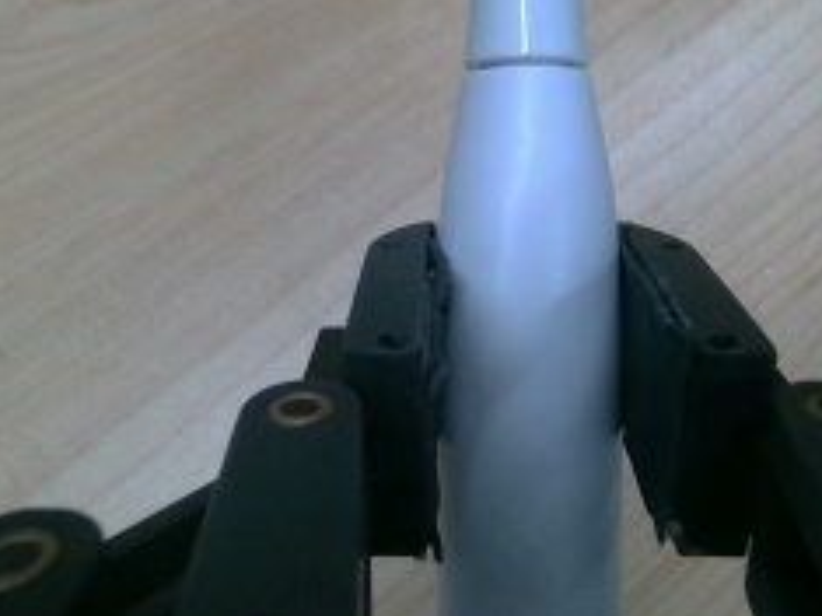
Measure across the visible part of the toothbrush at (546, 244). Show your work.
True size ≈ 2.2 cm
Opposite edges: (443, 245), (618, 244)
Apparent size = √((618 - 443)² + (245 - 244)²) = 175 px
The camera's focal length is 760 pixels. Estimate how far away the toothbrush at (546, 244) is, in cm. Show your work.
Distance from the camera = focal length × true size / apparent size = 760 × 2.2 / 175 = 9.6 cm
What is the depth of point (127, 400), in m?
0.181
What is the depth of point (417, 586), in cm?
16.7
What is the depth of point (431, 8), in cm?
19.9
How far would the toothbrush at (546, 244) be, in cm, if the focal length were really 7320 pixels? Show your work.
Distance from the camera = focal length × true size / apparent size = 7320 × 2.2 / 175 = 92.0 cm
